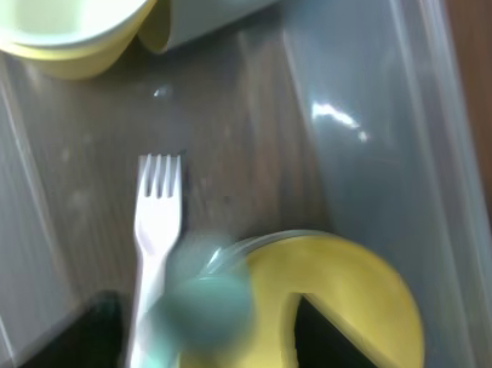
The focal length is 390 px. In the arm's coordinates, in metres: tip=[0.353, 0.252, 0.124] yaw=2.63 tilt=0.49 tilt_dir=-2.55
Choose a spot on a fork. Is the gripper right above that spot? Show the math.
Fork: pixel (159, 197)
Where the gripper would land: (148, 242)
Offset right in the image ≈ 0.006 m
Offset up in the image ≈ 0.025 m
Image right, in the arm's axes = (cos(yaw), sin(yaw)) = (cos(2.63), sin(2.63)) = (-0.872, 0.490)
Image up, in the arm's axes = (-sin(yaw), cos(yaw)) = (-0.490, -0.872)
Move = offset right × image right + offset up × image up = 0.006 × (-0.872, 0.490) + 0.025 × (-0.490, -0.872) = (-0.017, -0.019) m
New position = tip + move = (0.353, 0.252) + (-0.017, -0.019) = (0.336, 0.233) m
Length of the move = √((-0.017)² + (-0.019)²) = 0.025 m
Lined up (within 0.02 m)? 0.025 ≥ 0.02, so no
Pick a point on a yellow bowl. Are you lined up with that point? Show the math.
Yellow bowl: pixel (318, 265)
Where the gripper would land: (148, 242)
Offset right in the image ≈ 0.074 m
Offset up in the image ≈ -0.005 m
Image right, in the arm's axes = (cos(yaw), sin(yaw)) = (cos(2.63), sin(2.63)) = (-0.872, 0.490)
Image up, in the arm's axes = (-sin(yaw), cos(yaw)) = (-0.490, -0.872)
Move = offset right × image right + offset up × image up = 0.074 × (-0.872, 0.490) + (-0.005) × (-0.490, -0.872) = (-0.062, 0.041) m
New position = tip + move = (0.353, 0.252) + (-0.062, 0.041) = (0.291, 0.293) m
Length of the move = √((-0.062)² + 0.041²) = 0.074 m
Lined up (within 0.02 m)? 0.074 ≥ 0.02, so no
